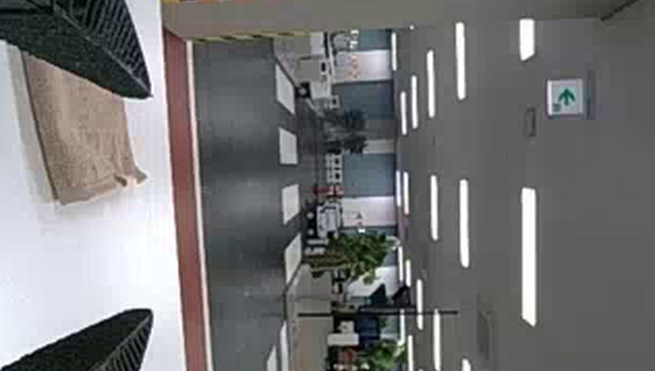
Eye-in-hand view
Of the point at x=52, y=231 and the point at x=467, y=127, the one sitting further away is the point at x=467, y=127.
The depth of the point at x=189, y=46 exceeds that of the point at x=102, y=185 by 2.65 m.
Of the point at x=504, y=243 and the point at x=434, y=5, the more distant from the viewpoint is the point at x=504, y=243.
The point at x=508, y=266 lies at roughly 4.85 m from the camera.
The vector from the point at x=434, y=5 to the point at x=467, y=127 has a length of 4.04 m.
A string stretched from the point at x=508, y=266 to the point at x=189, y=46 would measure 3.85 m.
